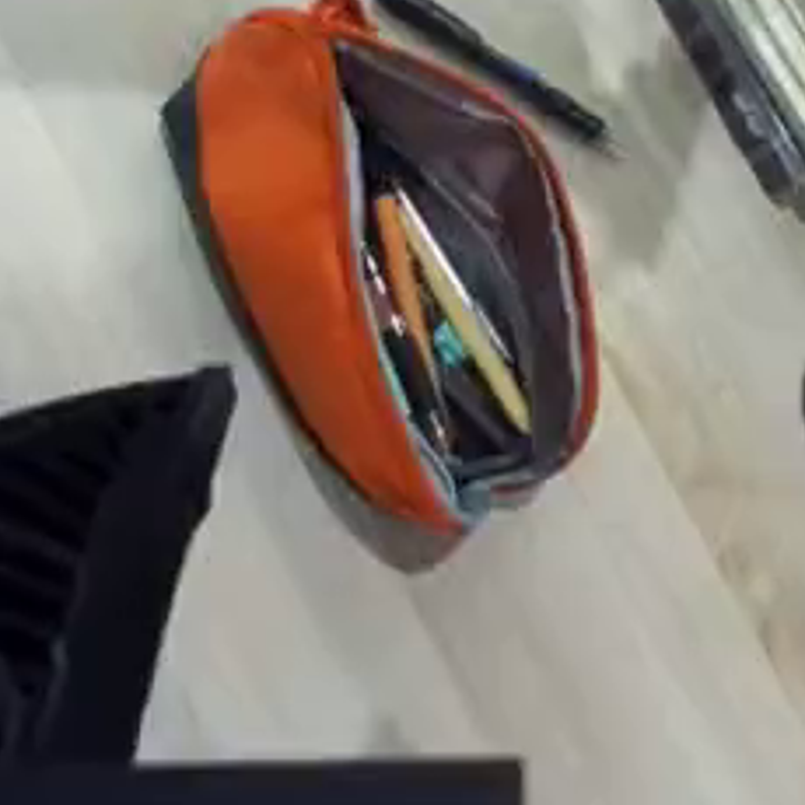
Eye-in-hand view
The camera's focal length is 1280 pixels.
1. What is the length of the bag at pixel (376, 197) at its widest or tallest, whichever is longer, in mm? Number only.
213
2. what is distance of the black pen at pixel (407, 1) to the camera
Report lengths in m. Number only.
0.604
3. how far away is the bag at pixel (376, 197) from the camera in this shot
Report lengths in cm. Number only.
53.0
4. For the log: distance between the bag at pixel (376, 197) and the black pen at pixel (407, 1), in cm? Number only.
12.2
